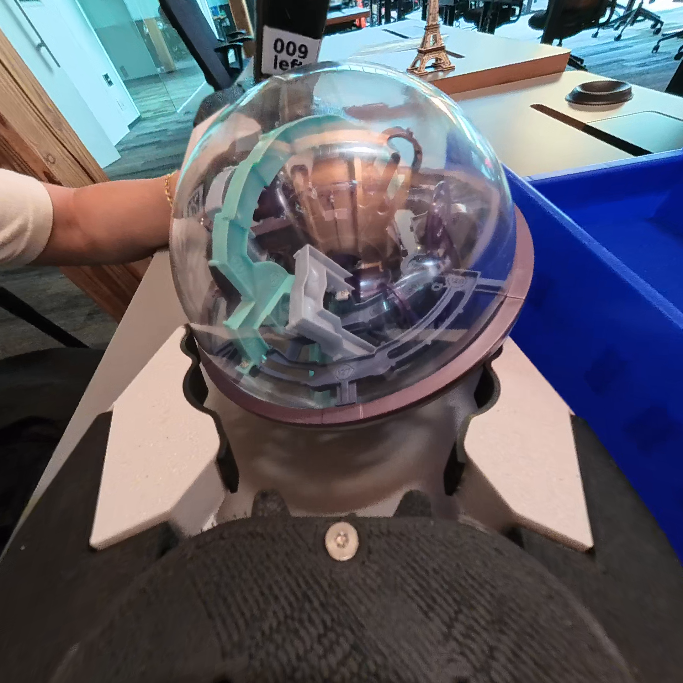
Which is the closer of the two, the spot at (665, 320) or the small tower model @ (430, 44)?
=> The spot at (665, 320)
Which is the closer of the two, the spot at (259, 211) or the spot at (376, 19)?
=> The spot at (259, 211)
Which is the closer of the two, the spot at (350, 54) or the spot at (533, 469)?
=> The spot at (533, 469)
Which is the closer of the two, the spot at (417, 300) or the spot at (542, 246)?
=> The spot at (417, 300)
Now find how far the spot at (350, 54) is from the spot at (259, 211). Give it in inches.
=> Roughly 47.5 in
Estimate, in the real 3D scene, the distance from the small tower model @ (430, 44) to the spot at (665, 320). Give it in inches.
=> Roughly 31.7 in
